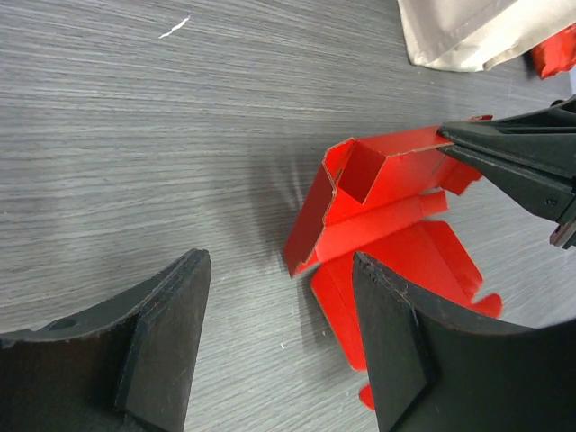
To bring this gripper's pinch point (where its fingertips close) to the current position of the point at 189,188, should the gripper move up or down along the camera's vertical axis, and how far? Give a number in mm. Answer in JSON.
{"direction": "up", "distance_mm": 35}

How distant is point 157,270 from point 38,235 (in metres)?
0.055

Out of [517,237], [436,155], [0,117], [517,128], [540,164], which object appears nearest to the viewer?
[0,117]

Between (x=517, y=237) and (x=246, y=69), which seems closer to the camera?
(x=246, y=69)

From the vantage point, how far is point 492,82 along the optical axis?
42.2cm

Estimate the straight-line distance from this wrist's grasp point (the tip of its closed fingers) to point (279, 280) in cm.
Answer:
8.1

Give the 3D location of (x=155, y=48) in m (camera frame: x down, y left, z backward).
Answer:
(-0.094, 0.074, -0.195)

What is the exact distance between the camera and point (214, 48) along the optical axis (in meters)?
0.215

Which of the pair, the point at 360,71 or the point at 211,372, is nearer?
the point at 211,372

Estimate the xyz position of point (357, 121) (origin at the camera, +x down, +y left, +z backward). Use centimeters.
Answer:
(-7.7, -5.5, -28.2)

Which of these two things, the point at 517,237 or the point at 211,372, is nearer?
the point at 211,372

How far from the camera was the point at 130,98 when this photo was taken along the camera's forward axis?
0.606 feet

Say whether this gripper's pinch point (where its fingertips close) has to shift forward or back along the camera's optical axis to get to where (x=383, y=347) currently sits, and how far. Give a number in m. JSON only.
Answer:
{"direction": "back", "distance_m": 0.043}

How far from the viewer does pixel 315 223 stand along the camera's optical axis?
18.7cm

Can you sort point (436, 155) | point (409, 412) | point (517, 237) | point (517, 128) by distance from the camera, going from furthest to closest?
point (517, 237) > point (436, 155) > point (517, 128) > point (409, 412)

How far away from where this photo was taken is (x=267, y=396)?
0.215 metres

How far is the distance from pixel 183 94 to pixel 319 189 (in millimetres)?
97

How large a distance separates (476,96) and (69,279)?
0.425 m

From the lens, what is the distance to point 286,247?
221 mm

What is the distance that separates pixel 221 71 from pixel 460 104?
0.276 meters

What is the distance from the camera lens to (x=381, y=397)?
109 millimetres

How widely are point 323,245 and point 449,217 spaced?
16.9cm

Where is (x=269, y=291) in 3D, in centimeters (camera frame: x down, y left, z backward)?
(4.6, 1.2, -22.2)

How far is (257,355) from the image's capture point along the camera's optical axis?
0.701 ft

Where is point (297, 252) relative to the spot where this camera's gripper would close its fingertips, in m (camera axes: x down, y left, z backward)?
(0.002, -0.008, -0.059)

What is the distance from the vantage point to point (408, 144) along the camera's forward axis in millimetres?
195

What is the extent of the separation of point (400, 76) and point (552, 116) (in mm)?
134
